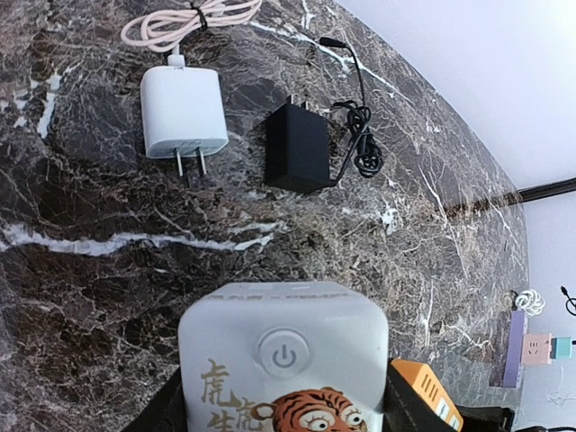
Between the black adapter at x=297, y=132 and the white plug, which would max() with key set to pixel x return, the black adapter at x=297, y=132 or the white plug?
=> the black adapter
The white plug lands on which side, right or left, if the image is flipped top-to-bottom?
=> left
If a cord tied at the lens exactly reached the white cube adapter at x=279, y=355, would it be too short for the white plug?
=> yes
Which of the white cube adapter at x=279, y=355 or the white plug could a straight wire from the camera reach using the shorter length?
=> the white cube adapter
